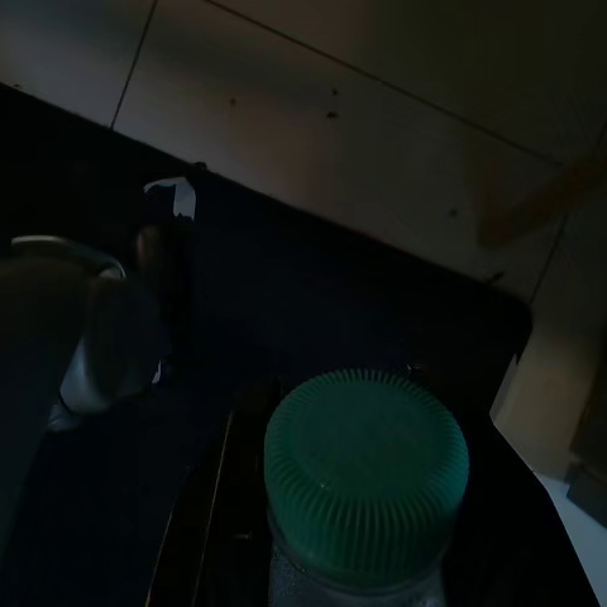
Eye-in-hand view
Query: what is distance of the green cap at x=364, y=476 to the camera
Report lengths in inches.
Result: I'd estimate 2.5 in.
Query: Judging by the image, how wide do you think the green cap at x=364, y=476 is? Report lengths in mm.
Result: Best guess: 25 mm.
